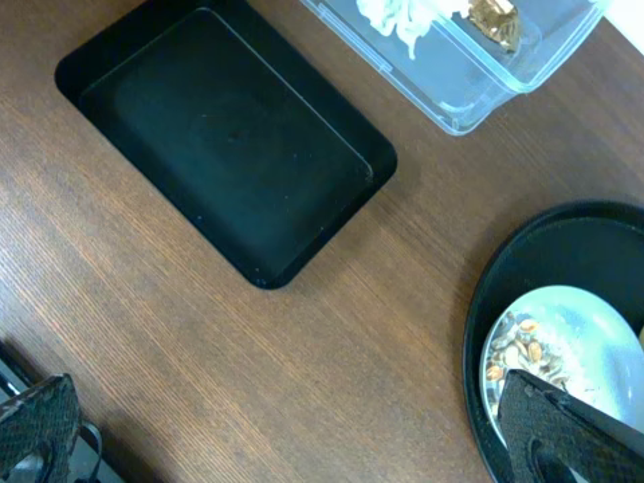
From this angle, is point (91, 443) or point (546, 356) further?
point (546, 356)

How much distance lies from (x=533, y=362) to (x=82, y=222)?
43.7 centimetres

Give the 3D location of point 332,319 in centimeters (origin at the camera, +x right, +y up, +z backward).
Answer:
(0.9, -7.3, -40.5)

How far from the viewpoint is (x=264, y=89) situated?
43.2 centimetres

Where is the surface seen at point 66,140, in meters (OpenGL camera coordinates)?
(-0.230, 0.091, -0.375)

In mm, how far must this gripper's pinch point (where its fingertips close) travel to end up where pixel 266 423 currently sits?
306

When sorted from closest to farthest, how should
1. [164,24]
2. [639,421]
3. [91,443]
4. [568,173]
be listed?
1. [91,443]
2. [164,24]
3. [639,421]
4. [568,173]

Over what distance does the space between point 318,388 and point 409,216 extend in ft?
0.621

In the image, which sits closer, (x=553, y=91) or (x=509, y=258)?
(x=509, y=258)

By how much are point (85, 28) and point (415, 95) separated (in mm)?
336

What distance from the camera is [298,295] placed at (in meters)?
0.401

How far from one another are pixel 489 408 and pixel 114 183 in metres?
0.394

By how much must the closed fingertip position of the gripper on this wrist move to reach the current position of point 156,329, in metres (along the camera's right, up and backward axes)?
(-0.135, -0.041, -0.269)

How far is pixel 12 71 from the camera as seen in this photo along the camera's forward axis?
1.230 feet

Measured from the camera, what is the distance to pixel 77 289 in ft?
1.162

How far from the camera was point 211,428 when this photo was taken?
360mm

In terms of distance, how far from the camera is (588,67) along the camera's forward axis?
21.42 inches

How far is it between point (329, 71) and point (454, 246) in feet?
0.726

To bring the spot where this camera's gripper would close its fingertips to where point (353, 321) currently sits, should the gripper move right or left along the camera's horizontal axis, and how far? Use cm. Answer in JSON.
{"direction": "right", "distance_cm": 3.6}

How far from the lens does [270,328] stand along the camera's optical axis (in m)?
0.389

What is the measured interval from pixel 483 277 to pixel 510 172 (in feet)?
0.428

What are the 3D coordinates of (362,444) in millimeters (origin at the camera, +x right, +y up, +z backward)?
(36, -181, -389)

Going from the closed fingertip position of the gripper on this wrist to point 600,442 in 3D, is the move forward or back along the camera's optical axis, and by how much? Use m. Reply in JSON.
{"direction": "back", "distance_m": 0.027}

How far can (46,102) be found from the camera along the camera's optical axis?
0.377 m

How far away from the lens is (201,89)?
416 millimetres

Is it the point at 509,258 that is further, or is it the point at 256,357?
the point at 509,258

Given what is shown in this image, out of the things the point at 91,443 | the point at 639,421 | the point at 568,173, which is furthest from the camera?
the point at 568,173
